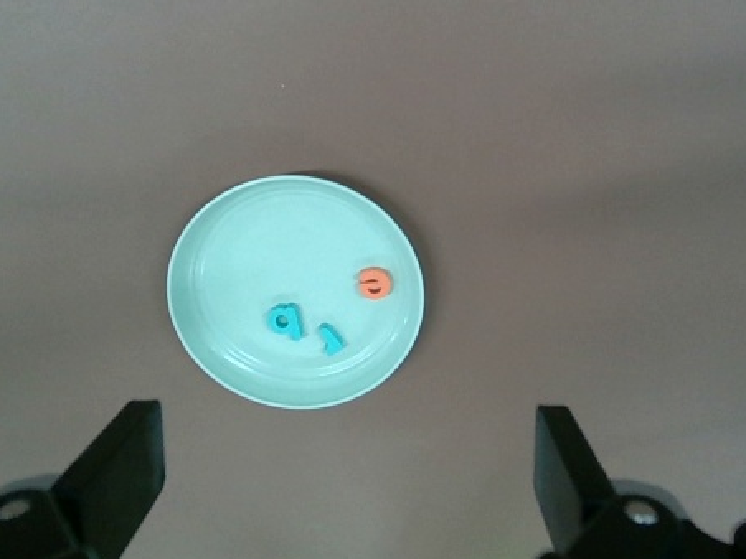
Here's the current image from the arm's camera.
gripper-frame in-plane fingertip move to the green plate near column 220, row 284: left: 0.127 m, down: 0.058 m
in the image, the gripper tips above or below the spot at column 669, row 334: below
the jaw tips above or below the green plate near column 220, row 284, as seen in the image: below
